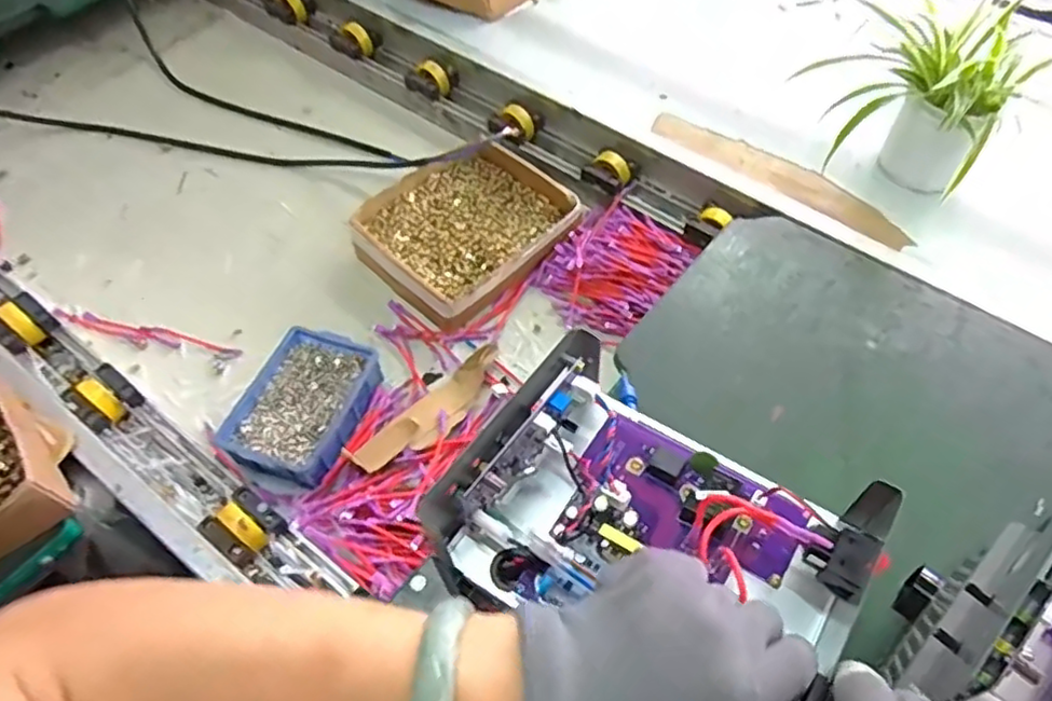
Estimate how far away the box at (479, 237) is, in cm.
81.4
